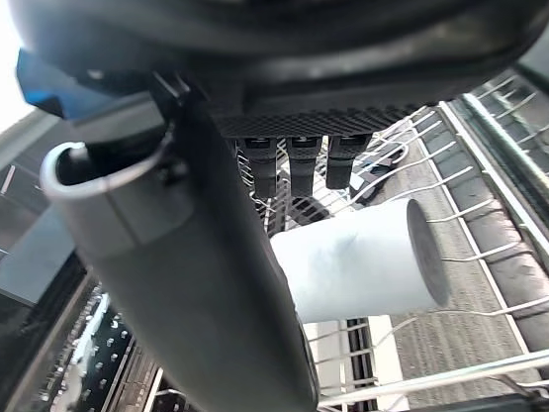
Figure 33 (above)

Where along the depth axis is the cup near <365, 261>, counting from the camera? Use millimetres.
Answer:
168 mm
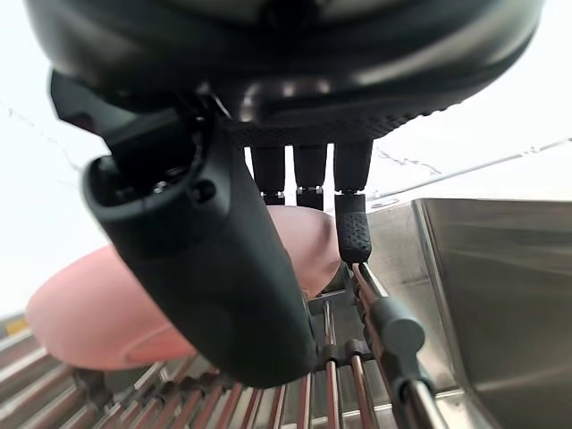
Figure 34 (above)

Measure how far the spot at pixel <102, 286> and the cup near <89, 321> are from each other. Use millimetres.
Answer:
16 mm
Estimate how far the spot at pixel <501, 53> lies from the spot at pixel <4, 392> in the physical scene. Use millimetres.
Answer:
303 mm
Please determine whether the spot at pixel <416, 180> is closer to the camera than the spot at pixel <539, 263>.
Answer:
no
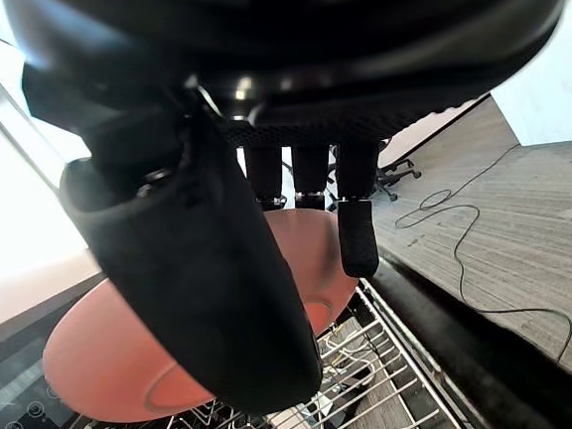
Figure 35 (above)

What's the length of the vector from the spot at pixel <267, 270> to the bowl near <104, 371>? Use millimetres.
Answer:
86 mm
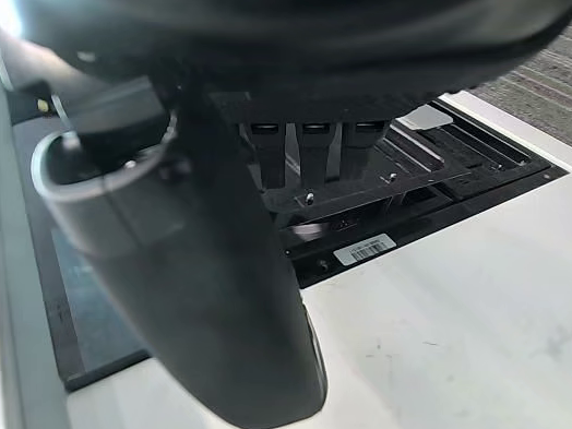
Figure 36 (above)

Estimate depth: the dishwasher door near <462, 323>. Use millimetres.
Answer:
202 mm
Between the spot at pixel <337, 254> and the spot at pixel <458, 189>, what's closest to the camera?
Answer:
the spot at pixel <337, 254>
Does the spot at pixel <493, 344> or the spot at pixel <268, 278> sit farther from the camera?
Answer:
the spot at pixel <493, 344>
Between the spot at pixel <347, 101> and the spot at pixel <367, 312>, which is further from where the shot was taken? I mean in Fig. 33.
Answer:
the spot at pixel <367, 312>
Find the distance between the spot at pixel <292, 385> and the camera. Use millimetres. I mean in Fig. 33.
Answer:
77 mm
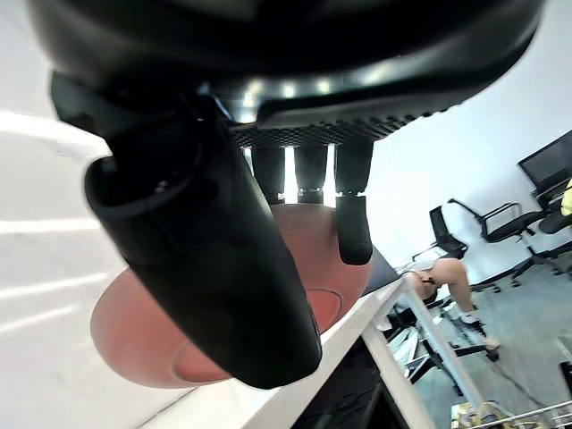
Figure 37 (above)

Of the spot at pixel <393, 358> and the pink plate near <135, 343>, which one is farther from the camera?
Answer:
the spot at pixel <393, 358>
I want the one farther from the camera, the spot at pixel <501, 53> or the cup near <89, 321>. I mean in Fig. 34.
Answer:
the cup near <89, 321>
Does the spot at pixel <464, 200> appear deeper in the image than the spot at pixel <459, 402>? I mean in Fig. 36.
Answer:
yes
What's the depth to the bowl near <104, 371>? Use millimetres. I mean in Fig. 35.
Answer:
104 mm
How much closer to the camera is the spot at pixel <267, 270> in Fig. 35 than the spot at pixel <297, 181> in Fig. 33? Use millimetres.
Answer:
98 mm
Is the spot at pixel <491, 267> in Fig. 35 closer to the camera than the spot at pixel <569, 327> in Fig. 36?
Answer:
no
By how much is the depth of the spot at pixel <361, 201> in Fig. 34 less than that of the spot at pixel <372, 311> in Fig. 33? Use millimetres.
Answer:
41 mm
